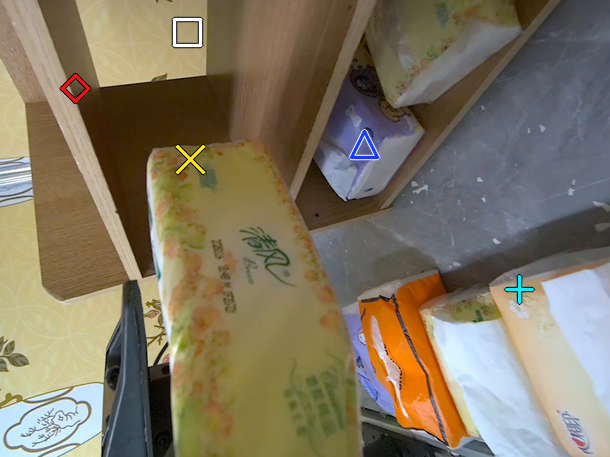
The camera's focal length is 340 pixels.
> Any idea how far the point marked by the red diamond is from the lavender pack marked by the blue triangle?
261 millimeters
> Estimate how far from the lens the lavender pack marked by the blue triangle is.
351 millimeters
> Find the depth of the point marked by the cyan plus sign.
275 millimeters
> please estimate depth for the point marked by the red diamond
152 millimeters
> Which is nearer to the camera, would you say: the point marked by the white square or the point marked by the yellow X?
the point marked by the yellow X
